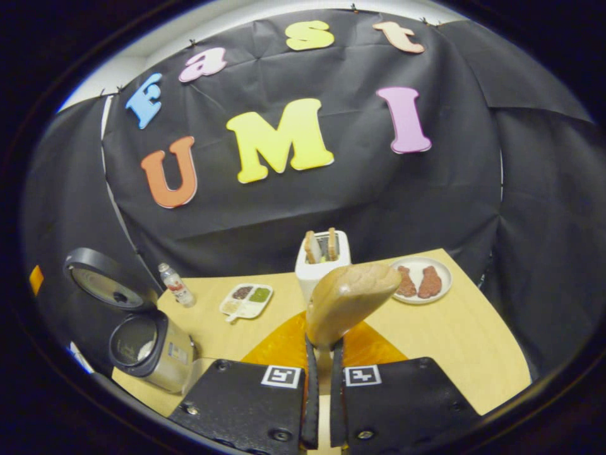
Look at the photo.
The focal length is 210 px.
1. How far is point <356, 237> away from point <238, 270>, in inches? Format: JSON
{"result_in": 21.2}
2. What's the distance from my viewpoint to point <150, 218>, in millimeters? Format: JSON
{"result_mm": 765}
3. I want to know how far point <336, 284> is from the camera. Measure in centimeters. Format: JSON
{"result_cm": 7.8}
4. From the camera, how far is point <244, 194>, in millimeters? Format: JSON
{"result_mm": 750}
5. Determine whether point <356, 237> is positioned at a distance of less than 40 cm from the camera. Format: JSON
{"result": false}
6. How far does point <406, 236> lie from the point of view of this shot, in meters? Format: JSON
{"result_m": 0.745}
